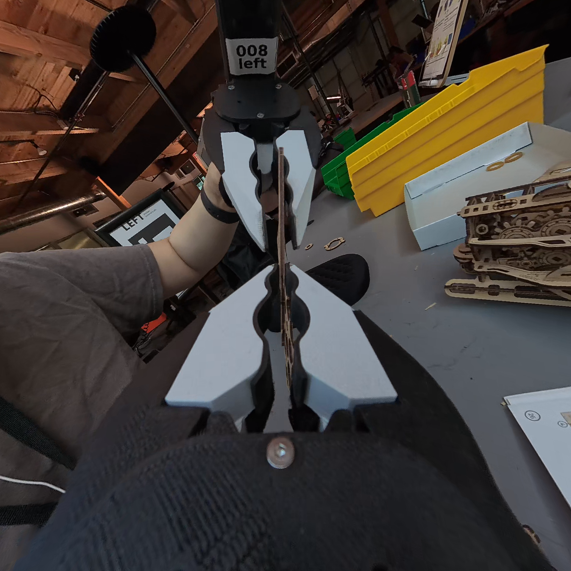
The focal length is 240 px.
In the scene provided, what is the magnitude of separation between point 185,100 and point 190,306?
3.927 meters

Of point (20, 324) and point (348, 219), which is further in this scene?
point (348, 219)

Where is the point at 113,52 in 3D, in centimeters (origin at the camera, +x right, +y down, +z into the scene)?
(-96.1, -130.9, 134.2)

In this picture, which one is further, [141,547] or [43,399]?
[43,399]

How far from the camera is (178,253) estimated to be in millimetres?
419

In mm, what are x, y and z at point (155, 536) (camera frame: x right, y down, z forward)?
(-22, 42, 40)

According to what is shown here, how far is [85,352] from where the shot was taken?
0.288 m

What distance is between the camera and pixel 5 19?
2.400 m

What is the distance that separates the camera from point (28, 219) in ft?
14.018

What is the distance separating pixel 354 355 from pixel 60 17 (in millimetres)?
4793

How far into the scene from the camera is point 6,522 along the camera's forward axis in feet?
0.601

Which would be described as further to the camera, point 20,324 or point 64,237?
point 64,237

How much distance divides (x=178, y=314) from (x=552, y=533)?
3099 mm

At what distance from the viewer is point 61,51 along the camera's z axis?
2853 millimetres

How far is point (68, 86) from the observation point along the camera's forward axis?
3.517 meters

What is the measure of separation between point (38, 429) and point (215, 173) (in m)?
0.305

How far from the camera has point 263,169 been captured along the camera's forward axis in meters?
0.219
